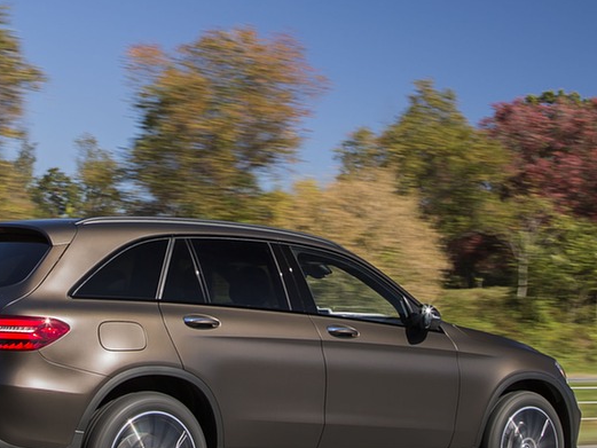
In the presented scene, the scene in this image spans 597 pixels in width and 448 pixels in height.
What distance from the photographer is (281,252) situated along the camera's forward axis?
803cm

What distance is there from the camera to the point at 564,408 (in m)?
9.38

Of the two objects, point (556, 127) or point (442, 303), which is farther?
point (556, 127)

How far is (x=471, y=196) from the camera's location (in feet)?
126

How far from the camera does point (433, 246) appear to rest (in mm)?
32590

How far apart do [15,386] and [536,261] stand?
3136cm

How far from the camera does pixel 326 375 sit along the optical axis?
777 cm

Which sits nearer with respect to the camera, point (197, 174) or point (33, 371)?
point (33, 371)

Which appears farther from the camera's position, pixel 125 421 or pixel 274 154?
pixel 274 154

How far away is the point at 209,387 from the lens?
7.18 meters

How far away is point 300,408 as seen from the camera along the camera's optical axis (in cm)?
763

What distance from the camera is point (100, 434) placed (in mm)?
6677

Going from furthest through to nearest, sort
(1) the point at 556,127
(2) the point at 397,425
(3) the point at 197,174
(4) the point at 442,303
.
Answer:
(1) the point at 556,127, (4) the point at 442,303, (3) the point at 197,174, (2) the point at 397,425

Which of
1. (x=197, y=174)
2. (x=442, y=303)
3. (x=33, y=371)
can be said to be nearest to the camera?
(x=33, y=371)

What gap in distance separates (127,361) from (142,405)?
29 cm

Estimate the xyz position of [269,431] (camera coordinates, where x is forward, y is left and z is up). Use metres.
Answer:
(7.48, 0.18, -1.30)

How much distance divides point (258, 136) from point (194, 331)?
2062 centimetres

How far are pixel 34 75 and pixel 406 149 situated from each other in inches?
652

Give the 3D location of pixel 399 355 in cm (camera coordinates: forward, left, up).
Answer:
(827, -69, -90)

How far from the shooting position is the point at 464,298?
3463 cm

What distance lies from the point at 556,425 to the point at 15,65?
1793cm

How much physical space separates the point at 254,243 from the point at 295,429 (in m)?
1.24

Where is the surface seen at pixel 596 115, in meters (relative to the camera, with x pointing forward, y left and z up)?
(40.53, -9.75, 3.57)
